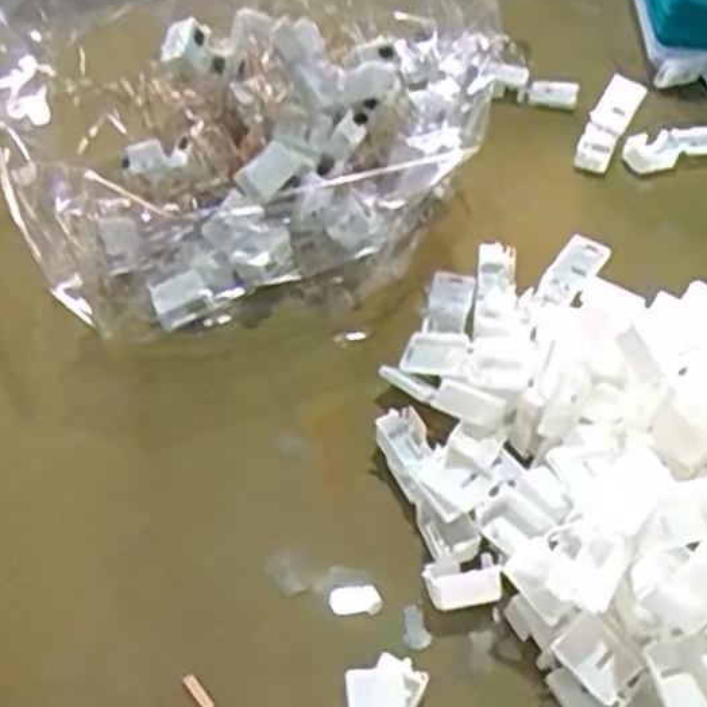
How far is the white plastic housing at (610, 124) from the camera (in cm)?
52.0
